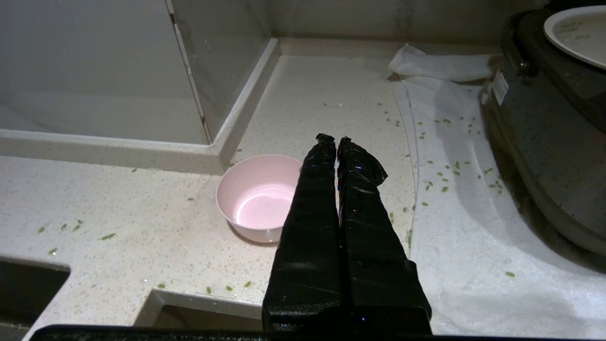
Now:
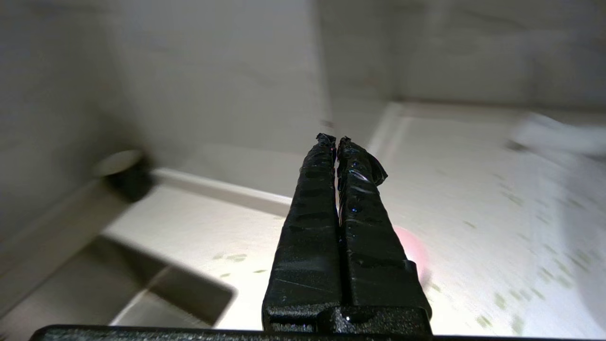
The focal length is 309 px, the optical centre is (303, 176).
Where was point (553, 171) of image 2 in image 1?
[426, 95]
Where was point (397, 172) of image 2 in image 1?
[281, 107]
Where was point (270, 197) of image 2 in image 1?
[122, 143]
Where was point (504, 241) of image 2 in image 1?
[391, 162]
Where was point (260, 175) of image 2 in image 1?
[97, 112]
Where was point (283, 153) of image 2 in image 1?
[122, 72]
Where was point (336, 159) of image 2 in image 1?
on the gripper
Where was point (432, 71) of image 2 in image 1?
out of view
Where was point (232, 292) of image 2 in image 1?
[64, 272]
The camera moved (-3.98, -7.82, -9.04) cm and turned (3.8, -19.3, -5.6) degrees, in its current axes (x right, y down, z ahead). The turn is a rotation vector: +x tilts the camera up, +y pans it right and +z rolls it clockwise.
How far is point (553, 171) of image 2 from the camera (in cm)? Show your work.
Same point in image 1: (426, 95)
Lens distortion: small
Without the rotation = (426, 95) rotated by (-3.8, 19.3, 5.6) degrees = (577, 121)
Disparity in y = 121 - 171 = -50 px
Pixels from centre = 121 - 176 = -55 px
Depth = (focal length × move down - pixels from centre × move ahead) / disparity = (309 × (-7.82) - (-55) × (-9.04)) / (-50) = (-2416.38 - 497.2) / (-50) = -2913.58 / (-50) = 58.3 cm
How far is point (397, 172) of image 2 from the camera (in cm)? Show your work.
Same point in image 1: (281, 107)
Lens distortion: small
Without the rotation = (281, 107) rotated by (-3.8, 19.3, 5.6) degrees = (393, 130)
Disparity in y = 130 - 172 = -42 px
Pixels from centre = 130 - 176 = -46 px
Depth = (focal length × move down - pixels from centre × move ahead) / disparity = (309 × (-7.82) - (-46) × (-9.04)) / (-42) = (-2416.38 - 415.84) / (-42) = -2832.22 / (-42) = 67.4 cm
